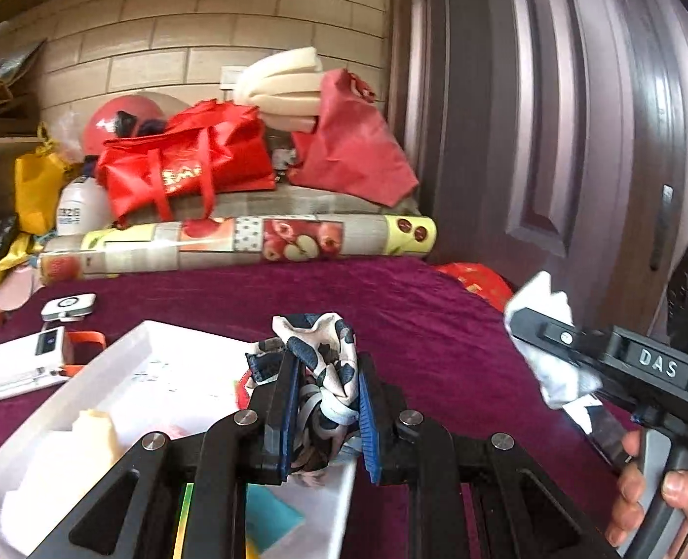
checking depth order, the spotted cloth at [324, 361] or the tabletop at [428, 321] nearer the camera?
the spotted cloth
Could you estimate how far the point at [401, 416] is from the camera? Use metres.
0.077 m
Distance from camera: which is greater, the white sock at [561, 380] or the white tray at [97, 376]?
the white tray
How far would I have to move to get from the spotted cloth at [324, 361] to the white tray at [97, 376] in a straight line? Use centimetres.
24.9 cm
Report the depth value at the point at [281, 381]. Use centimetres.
9.5 cm
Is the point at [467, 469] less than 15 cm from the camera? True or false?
true
